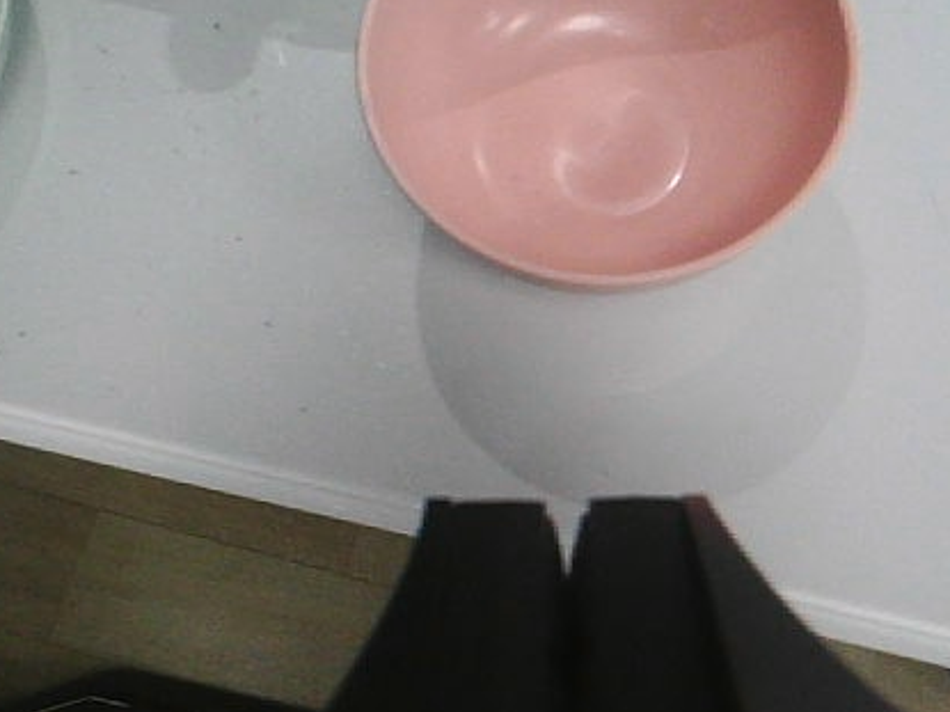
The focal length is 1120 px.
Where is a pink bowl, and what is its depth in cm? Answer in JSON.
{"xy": [607, 37], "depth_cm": 36.1}
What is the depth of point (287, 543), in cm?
109.3
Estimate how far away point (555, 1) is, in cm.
35.6
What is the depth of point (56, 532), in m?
1.101
